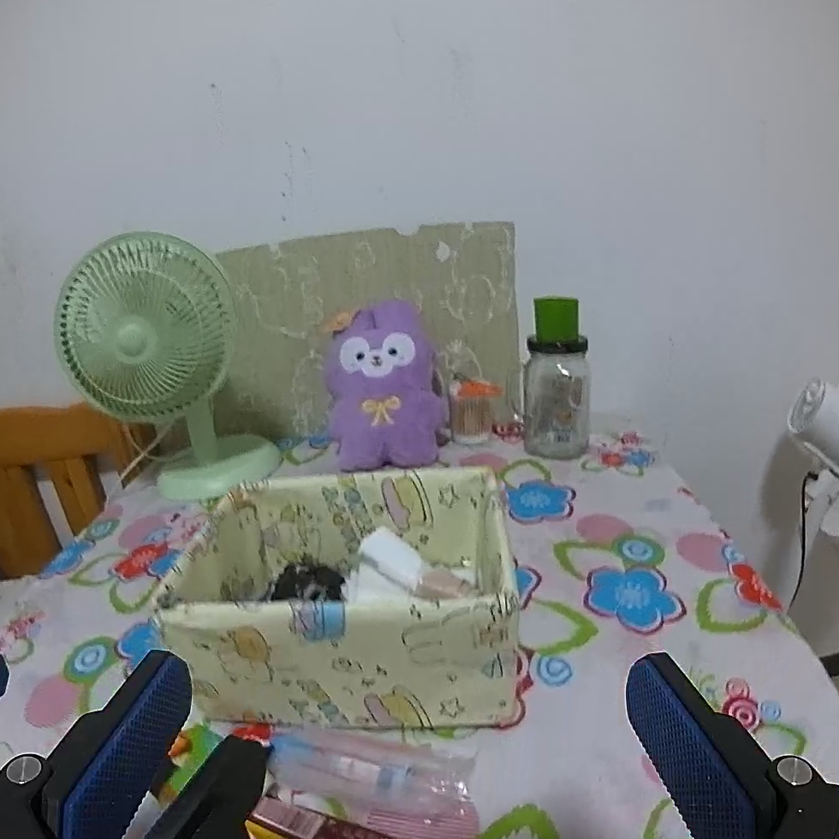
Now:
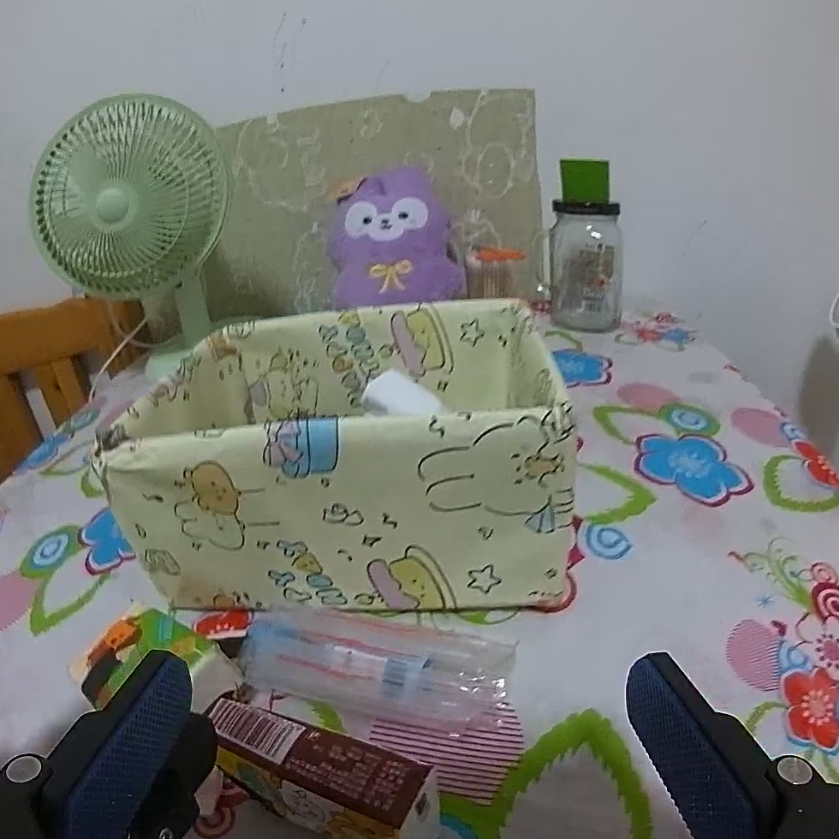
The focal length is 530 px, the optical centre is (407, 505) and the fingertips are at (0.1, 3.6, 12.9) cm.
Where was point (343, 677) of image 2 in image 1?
[347, 780]
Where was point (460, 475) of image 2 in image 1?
[432, 642]
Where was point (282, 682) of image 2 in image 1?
[301, 782]
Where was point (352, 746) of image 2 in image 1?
[357, 829]
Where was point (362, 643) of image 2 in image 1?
[361, 755]
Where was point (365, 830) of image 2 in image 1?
out of view
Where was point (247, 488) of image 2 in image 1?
[276, 645]
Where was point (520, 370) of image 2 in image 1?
[484, 539]
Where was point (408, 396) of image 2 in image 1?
[395, 553]
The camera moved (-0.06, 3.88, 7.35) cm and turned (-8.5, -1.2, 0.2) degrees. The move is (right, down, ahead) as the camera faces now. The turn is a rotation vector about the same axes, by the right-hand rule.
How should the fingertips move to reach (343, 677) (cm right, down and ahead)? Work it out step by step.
In image 1: (347, 780)
Lens distortion: too large to triangulate
Depth by eye ≈ 19.1 cm
Right of the camera ≈ -2.4 cm
Down from the camera ≈ 6.5 cm
Offset = (right, down, depth) − fingertips = (-2.4, 6.5, 19.1) − (0.1, 3.6, 12.9) = (-2.5, 2.9, 6.2) cm
Between the fingers? no
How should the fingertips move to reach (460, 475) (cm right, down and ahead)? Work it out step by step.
In image 1: (432, 642)
Lens distortion: small
With the camera's turn undone = (432, 642) rotated by (8.5, 1.2, -0.2) degrees = (443, 561)
Shift in y = 561 − 475 = 86 px
Pixels from centre = 561 − 505 = 56 px
Depth = (focal length × move down − pixels from centre × move ahead) ÷ shift = (530 × 3.88 − 56 × 7.35) ÷ 86 = (2056.4 − 411.6) ÷ 86 = 1644.8 ÷ 86 = 19.1 cm
Right of the camera = (x − centre x) × depth ÷ focal length = (460 − 407) × 19.1 ÷ 530 = 1.9 cm
Down from the camera = (y − centre y) × depth ÷ focal length = (475 − 505) × 19.1 ÷ 530 = -1.1 cm
Offset = (right, down, depth) − fingertips = (1.9, -1.1, 19.1) − (0.1, 3.6, 12.9) = (1.8, -4.7, 6.2) cm
Between the fingers? no
